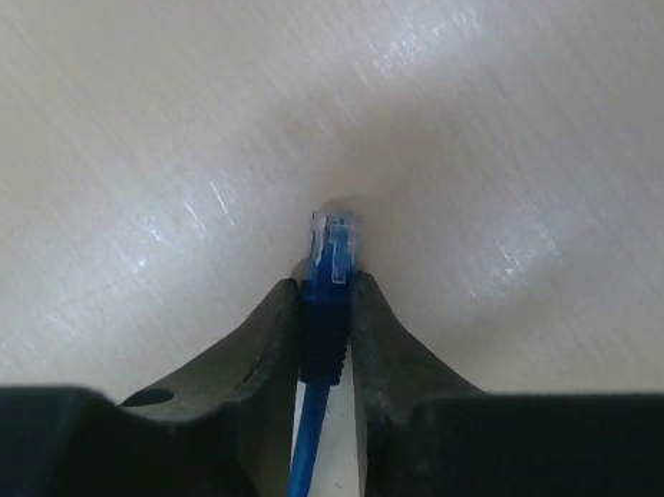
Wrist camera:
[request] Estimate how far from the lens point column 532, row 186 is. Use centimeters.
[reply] That's 14.1 centimeters.
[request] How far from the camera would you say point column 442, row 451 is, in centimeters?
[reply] 3.3 centimeters.
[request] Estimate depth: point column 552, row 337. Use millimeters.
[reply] The depth is 149 millimeters.
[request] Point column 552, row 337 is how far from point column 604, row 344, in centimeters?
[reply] approx 1.4 centimeters
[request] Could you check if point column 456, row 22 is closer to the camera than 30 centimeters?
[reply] yes
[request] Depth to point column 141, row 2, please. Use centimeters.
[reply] Roughly 13.8 centimeters.
